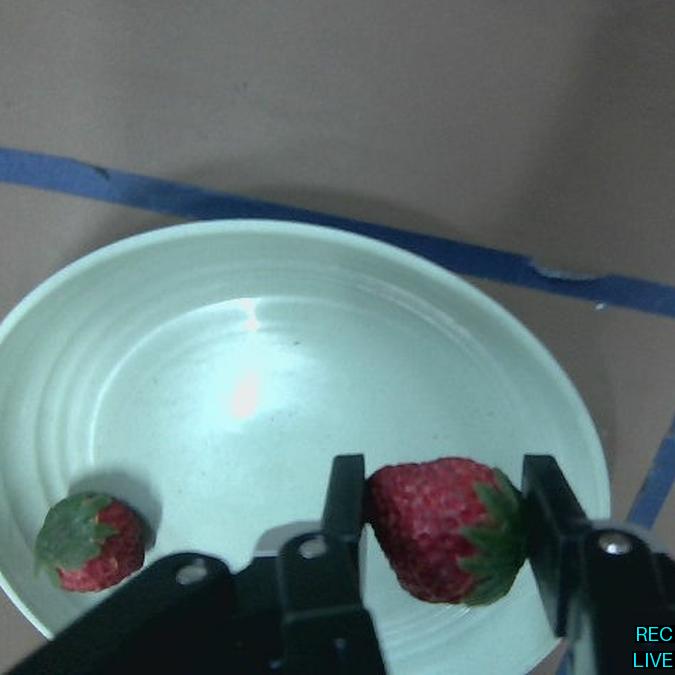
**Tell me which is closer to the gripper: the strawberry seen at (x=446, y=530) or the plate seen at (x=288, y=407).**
The strawberry.

